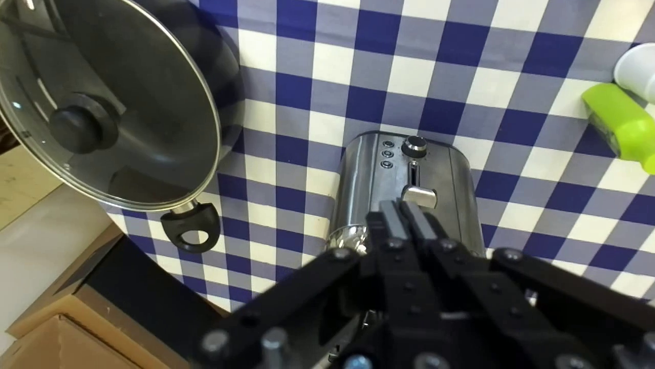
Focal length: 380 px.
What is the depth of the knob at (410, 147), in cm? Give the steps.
Physical size ≈ 2.6 cm
Opposite edges: (401, 147), (426, 147)
Size in pixels = 426 − 401 = 25 px
Distance = focal length × physical size / size in pixels = 380 × 2.6 / 25 = 39.5 cm
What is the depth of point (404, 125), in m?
0.450
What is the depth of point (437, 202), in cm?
35.3
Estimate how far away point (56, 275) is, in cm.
98.1
